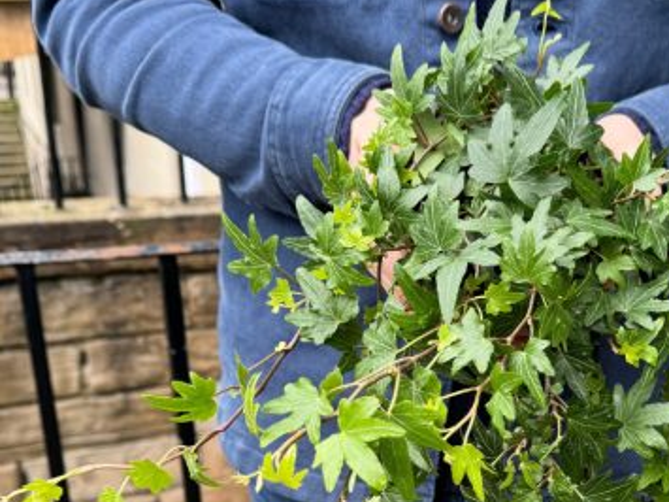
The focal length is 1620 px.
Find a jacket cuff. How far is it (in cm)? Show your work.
Location: (313, 117)
Edges: (277, 185), (345, 61)
Size in the image = √((345 − 277)² + (185 − 61)²) = 141 px
True size ≈ 12.2 cm
Distance from the camera = focal length × true size ÷ size in the image = 1620 × 12.2 ÷ 141 = 140.2 cm
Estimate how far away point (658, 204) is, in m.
1.287
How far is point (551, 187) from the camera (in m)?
1.276
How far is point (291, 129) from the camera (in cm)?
140.5
